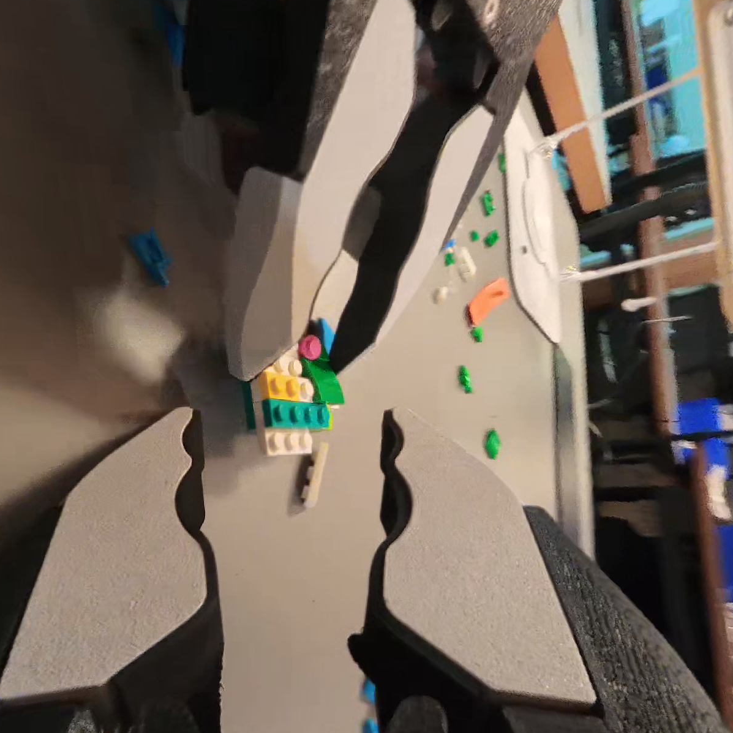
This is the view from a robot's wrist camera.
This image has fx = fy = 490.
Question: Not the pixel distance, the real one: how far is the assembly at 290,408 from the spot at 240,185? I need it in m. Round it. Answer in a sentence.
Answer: I'd say 0.06 m.

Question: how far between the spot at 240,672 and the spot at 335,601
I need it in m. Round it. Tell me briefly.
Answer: Looks like 0.05 m.

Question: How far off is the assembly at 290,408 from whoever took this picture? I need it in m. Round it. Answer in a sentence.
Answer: It's 0.15 m away.

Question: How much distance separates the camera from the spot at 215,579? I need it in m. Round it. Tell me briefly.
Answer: 0.07 m or so.

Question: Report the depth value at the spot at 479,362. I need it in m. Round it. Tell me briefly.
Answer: 0.38 m, roughly.

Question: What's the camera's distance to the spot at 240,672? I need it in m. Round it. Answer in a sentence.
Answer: The spot at 240,672 sits about 0.14 m away.

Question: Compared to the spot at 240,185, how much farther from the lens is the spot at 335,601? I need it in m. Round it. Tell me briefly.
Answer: Close to 0.06 m.

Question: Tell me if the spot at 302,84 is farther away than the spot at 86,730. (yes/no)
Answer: yes

